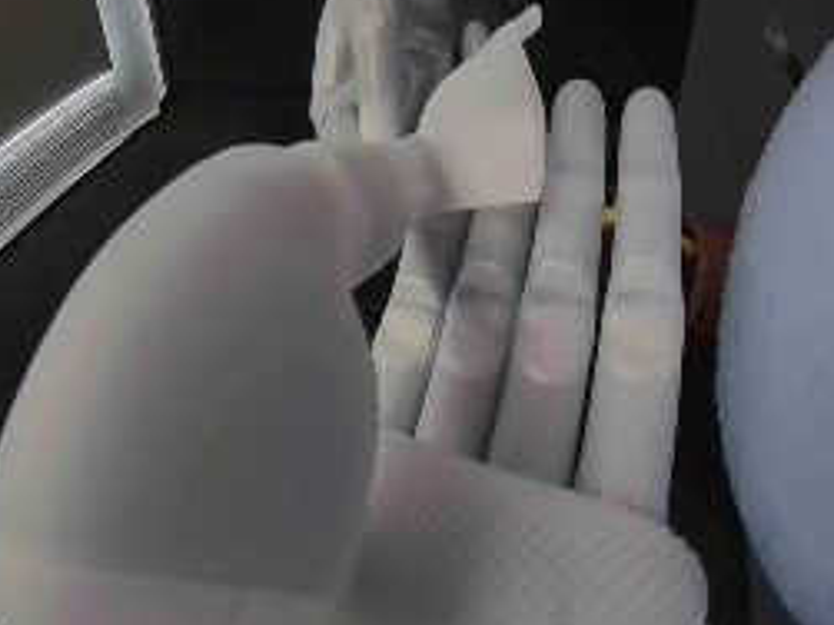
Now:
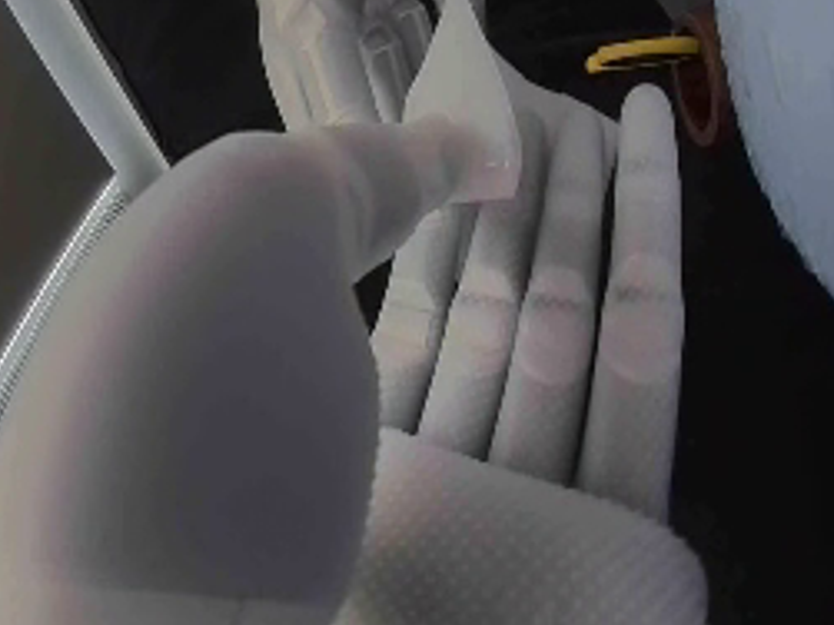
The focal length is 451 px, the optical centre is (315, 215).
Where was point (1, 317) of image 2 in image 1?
out of view
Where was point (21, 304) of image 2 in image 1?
out of view
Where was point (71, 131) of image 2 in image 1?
[84, 7]
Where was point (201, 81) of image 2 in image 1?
[220, 26]
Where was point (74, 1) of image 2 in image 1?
out of view
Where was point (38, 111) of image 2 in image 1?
out of view
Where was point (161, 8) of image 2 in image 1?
out of view
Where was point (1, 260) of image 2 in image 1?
out of view
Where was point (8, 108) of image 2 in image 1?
out of view
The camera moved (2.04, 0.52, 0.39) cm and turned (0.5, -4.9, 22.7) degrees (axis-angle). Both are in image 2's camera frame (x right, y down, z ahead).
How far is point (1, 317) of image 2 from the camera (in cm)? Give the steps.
Match in image 1: out of view, so can't triangulate
Depth ≈ 108.1 cm
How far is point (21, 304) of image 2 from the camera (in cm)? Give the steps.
Match in image 1: out of view, so can't triangulate
Depth ≈ 113.4 cm
